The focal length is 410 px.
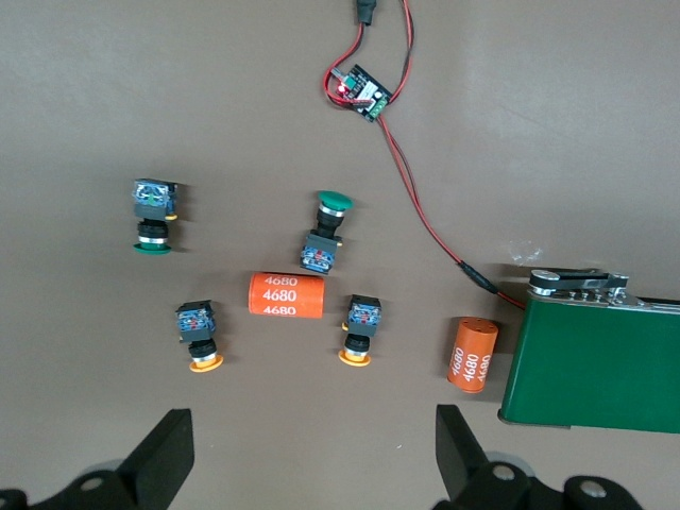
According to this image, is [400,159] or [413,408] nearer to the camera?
[400,159]

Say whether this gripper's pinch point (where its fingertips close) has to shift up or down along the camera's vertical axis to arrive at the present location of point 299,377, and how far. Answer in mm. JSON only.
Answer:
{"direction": "down", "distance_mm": 88}

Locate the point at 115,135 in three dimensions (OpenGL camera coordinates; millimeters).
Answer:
(-240, 131, -431)

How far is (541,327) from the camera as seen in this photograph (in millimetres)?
438

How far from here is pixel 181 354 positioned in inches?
20.00

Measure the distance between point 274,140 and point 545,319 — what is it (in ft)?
1.131

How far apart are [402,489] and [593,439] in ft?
0.898

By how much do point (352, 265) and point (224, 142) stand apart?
19.5cm

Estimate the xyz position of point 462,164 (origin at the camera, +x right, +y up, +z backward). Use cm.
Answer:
(13.1, 10.5, -45.1)

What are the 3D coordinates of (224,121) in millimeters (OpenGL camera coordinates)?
(-124, 145, -430)

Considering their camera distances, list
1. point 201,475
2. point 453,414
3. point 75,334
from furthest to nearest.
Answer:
point 201,475, point 75,334, point 453,414

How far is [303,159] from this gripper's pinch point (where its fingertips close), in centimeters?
33.0

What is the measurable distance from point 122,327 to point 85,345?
5.4 centimetres

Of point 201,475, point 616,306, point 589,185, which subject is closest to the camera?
point 616,306

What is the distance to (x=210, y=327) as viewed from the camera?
0.478 metres

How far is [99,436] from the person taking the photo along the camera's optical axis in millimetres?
537

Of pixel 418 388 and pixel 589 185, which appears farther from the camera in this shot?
pixel 418 388

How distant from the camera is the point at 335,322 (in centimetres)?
50.4

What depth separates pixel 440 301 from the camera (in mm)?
498

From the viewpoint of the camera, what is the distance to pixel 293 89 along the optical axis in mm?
423

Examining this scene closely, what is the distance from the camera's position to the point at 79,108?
422mm

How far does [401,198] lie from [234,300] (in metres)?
0.229

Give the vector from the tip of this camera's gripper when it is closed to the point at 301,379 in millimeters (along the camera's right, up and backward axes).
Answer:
(-43, -91, -360)

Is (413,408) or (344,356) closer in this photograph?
(344,356)

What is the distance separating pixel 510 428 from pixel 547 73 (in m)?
0.443

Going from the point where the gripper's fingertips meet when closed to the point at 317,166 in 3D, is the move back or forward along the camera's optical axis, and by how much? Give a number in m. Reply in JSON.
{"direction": "forward", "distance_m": 0.283}

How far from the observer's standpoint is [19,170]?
438mm
